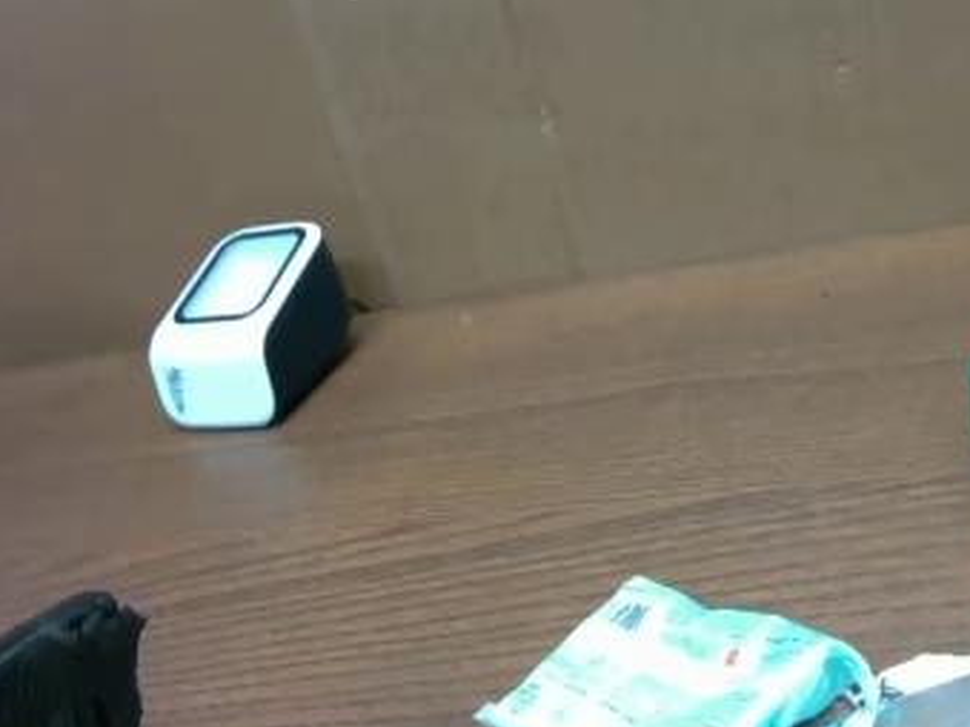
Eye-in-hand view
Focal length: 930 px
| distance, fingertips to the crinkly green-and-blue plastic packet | 208 mm |
